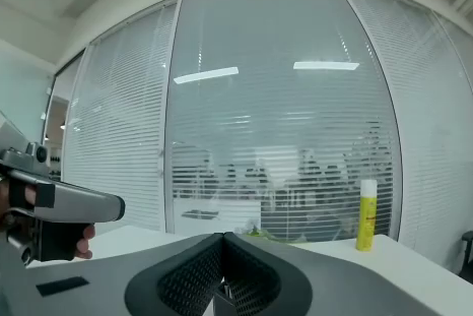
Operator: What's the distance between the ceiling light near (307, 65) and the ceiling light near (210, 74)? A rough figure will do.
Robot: I get 44 cm.
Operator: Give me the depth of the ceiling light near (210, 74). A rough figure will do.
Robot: 67 cm, roughly.
